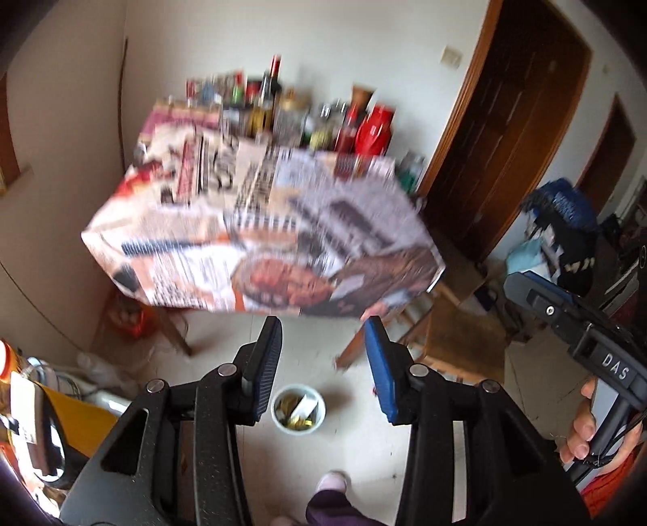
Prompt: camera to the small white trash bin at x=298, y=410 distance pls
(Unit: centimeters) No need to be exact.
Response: 75 centimeters

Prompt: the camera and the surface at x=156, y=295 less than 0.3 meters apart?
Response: no

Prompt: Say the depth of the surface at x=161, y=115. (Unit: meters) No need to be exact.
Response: 0.57 meters

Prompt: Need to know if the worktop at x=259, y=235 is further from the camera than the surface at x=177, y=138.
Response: no

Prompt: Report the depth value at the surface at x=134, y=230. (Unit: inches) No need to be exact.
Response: 15 inches

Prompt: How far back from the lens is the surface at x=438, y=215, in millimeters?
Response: 2093 millimeters

